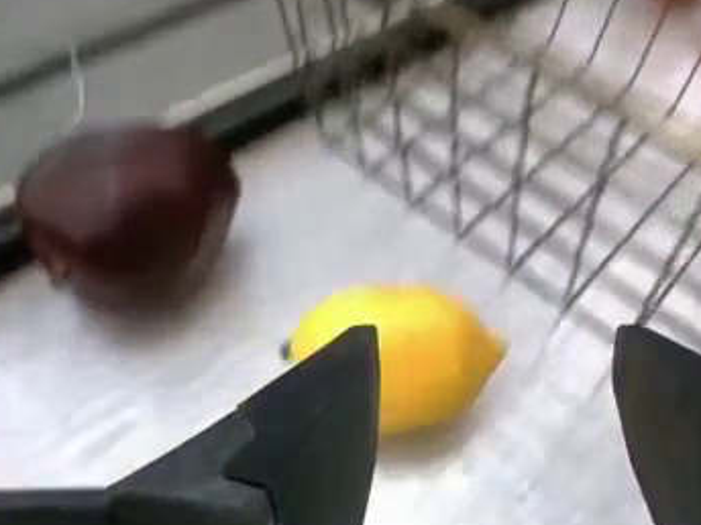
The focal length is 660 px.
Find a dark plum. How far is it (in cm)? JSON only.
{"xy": [127, 212], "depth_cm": 22.6}
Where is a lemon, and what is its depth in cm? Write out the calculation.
Pixel: (396, 357)
Edge pixels: (333, 295), (468, 406)
Span in pixels = √((468 - 333)² + (406 - 295)²) = 175 px
Actual span ≈ 6.0 cm
Depth = focal length × actual span / span in pixels = 660 × 6.0 / 175 = 22.6 cm
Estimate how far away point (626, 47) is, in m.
0.420
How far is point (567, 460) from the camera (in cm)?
24.6
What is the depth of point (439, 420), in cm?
22.8
